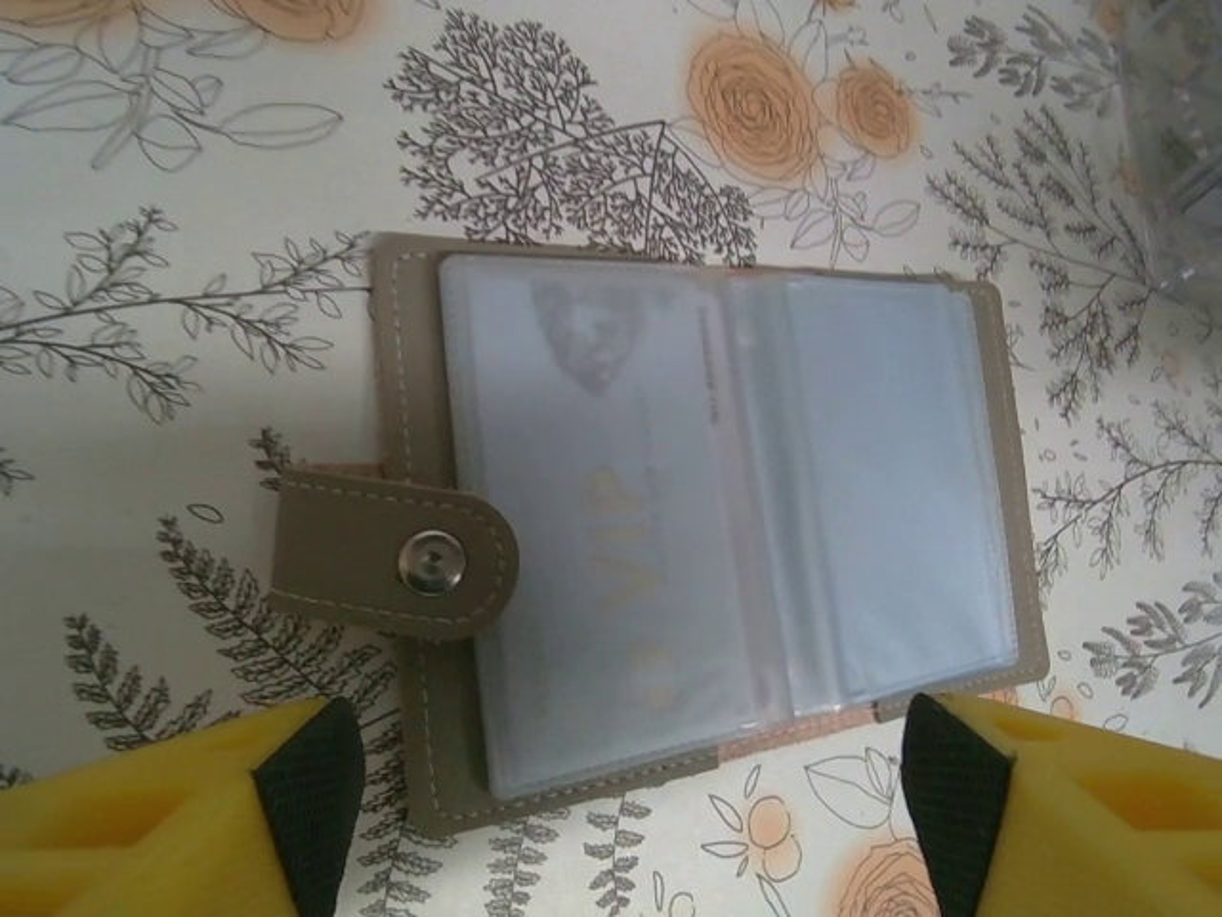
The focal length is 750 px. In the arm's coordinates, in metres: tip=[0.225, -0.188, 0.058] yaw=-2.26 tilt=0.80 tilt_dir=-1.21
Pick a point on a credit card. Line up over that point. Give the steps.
Credit card: at (611, 574)
Where the gripper would land: (531, 705)
Gap right in the picture ~ 0.016 m
Gap up in the picture ~ 0.022 m
Picture right, in the arm's axes = (cos(yaw), sin(yaw)) = (cos(-2.26), sin(-2.26)) = (-0.636, -0.772)
Picture up, in the arm's axes = (-sin(yaw), cos(yaw)) = (0.772, -0.636)
Move = gap right * picture right + gap up * picture up = 0.016 * (-0.636, -0.772) + 0.022 * (0.772, -0.636) = (0.007, -0.026) m
Goal = tip + move = (0.225, -0.188) + (0.007, -0.026) = (0.232, -0.214) m
Distance to move = sqrt(0.007**2 + (-0.026)**2) = 0.027 m
Lined up before moving (within 0.02 m)? 0.027 >= 0.02, so no
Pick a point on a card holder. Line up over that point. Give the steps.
Card holder: at (726, 516)
Where the gripper would land: (531, 705)
Gap right in the picture ~ 0.041 m
Gap up in the picture ~ 0.034 m
Picture right, in the arm's axes = (cos(yaw), sin(yaw)) = (cos(-2.26), sin(-2.26)) = (-0.636, -0.772)
Picture up, in the arm's axes = (-sin(yaw), cos(yaw)) = (0.772, -0.636)
Move = gap right * picture right + gap up * picture up = 0.041 * (-0.636, -0.772) + 0.034 * (0.772, -0.636) = (0.000, -0.053) m
Goal = tip + move = (0.225, -0.188) + (0.000, -0.053) = (0.225, -0.241) m
Distance to move = sqrt(0.000**2 + (-0.053)**2) = 0.053 m
Lined up before moving (within 0.02 m)? 0.053 >= 0.02, so no
